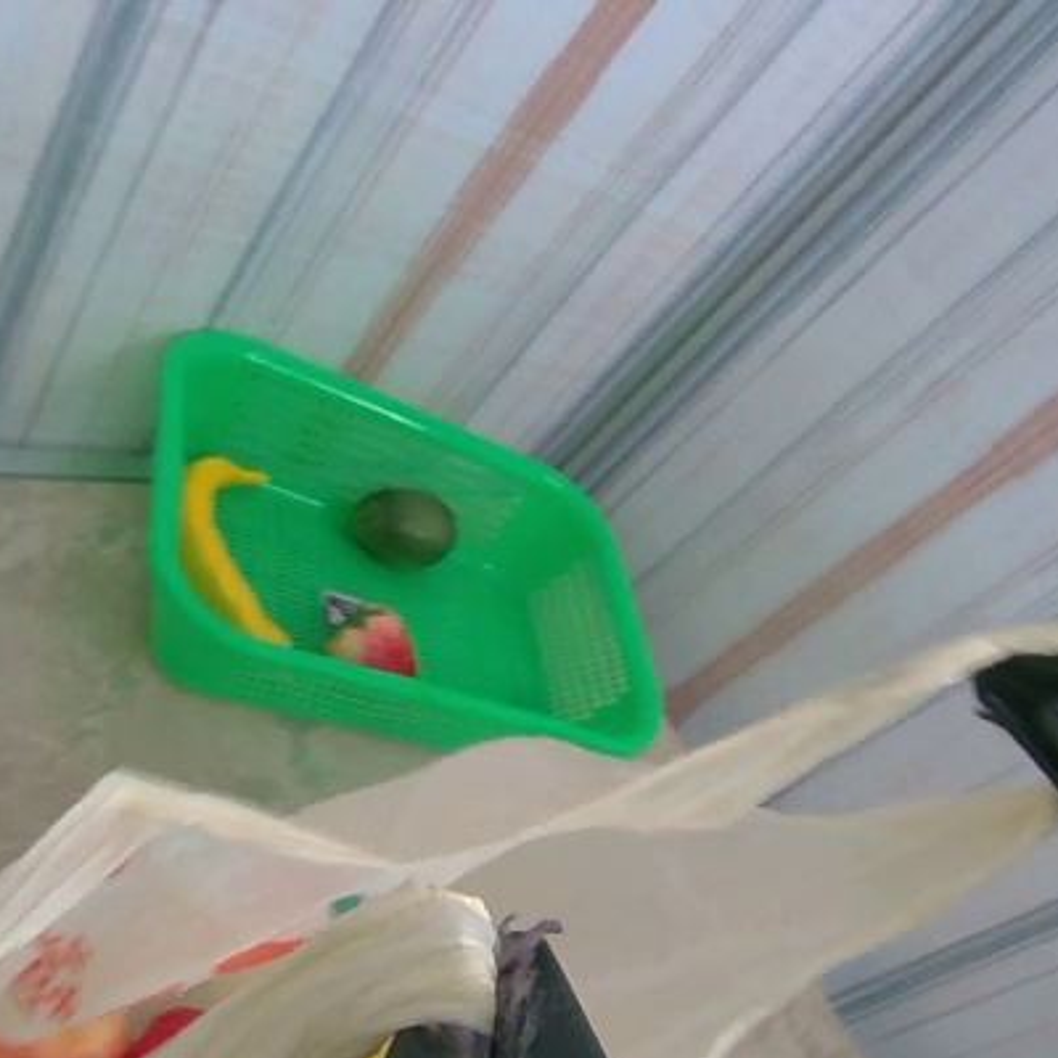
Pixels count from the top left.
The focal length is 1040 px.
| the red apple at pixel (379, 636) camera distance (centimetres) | 66.8 |
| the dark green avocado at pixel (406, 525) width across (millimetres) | 79 |
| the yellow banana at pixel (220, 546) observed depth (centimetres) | 65.9 |
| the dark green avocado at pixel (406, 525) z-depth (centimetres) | 75.6 |
